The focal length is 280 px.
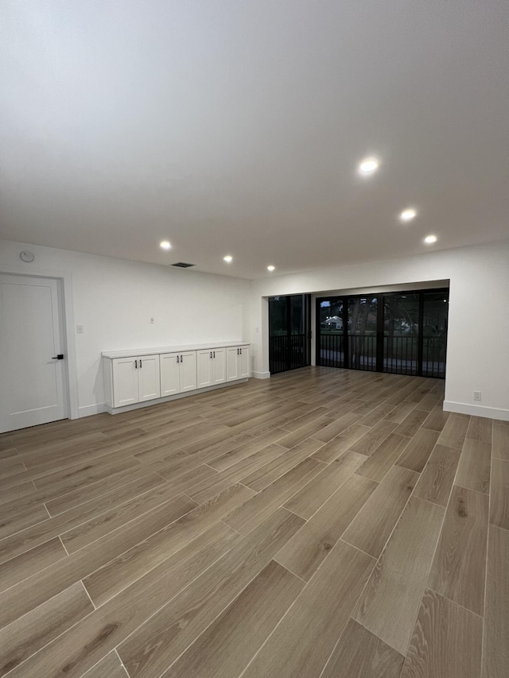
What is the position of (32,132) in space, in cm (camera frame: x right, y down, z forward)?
(-127, -118, 159)

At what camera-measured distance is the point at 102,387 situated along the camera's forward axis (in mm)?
4566

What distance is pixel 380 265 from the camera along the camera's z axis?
5.01m

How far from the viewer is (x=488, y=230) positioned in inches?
133

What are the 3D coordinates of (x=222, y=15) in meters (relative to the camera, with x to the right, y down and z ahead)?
(-0.11, -1.16, 0.99)

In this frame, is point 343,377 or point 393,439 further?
point 343,377

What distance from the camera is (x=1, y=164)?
1888 mm

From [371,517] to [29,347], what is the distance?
4.56 m

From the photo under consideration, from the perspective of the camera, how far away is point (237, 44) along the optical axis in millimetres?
1101

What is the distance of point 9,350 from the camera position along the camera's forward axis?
372 cm

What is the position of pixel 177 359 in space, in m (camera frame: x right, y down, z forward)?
(-1.41, 0.38, 5.12)

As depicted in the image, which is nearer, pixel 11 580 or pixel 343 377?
pixel 11 580

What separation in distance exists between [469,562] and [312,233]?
126 inches

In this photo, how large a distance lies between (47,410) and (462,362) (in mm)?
6208

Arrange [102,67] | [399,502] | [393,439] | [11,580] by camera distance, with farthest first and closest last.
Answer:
[393,439] > [399,502] > [11,580] > [102,67]

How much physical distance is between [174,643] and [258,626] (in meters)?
0.38

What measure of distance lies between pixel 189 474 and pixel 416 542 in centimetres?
185

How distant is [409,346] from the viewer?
714 centimetres

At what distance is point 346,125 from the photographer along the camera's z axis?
1544 millimetres

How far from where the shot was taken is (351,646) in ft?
3.99

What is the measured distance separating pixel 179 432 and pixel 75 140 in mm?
3090

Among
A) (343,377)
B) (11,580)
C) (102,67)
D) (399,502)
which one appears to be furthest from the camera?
(343,377)

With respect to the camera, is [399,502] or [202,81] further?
[399,502]
